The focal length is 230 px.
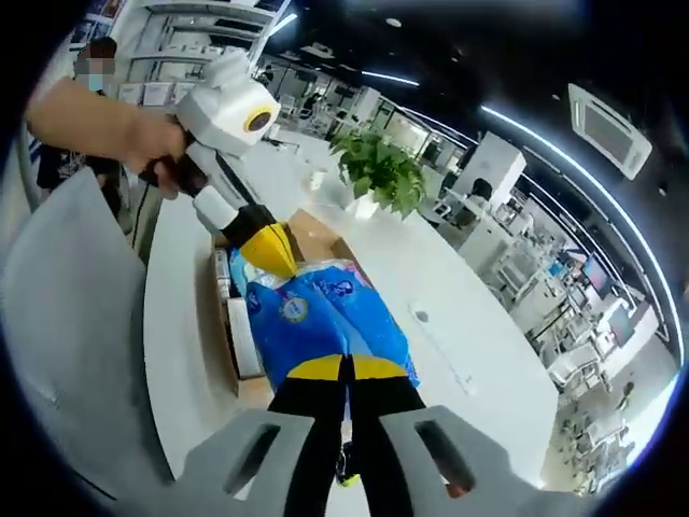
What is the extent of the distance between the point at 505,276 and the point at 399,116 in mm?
5059

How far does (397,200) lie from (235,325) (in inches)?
24.17

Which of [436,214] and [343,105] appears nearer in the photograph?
[436,214]

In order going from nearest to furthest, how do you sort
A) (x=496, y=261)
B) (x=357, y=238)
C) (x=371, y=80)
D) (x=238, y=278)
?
1. (x=238, y=278)
2. (x=357, y=238)
3. (x=496, y=261)
4. (x=371, y=80)

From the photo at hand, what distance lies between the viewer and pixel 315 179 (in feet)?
2.72

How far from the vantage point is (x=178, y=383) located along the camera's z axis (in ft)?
0.69

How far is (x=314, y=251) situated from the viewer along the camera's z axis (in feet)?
1.58

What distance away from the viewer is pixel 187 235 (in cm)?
41.3

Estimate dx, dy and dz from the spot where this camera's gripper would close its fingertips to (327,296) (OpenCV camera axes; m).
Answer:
(-0.023, -0.026, 0.029)

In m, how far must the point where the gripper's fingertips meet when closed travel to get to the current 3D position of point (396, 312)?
0.42

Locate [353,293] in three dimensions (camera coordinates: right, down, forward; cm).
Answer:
(0.6, 2.8, 16.4)

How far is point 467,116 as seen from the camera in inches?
167.68

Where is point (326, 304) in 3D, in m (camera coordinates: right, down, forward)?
(-0.012, 0.033, 0.148)

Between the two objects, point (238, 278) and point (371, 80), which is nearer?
point (238, 278)

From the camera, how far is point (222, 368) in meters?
0.27

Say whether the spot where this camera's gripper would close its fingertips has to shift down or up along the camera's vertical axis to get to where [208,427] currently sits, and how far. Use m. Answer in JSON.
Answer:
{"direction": "down", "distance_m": 0.167}

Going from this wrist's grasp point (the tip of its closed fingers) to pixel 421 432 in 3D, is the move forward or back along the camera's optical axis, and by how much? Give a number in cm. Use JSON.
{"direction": "back", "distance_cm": 7.7}

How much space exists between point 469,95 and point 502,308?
14.721 feet

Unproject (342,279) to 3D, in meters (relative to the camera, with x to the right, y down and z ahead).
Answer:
(-0.002, 0.018, 0.171)

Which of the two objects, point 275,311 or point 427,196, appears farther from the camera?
point 427,196

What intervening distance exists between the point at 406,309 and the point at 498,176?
541.9cm

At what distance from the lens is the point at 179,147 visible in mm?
126

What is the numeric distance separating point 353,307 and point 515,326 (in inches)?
39.24

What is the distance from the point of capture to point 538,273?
2.08 metres

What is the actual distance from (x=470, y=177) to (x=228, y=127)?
5.83 meters

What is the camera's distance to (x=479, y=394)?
0.41 meters

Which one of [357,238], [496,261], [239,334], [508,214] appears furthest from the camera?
[508,214]
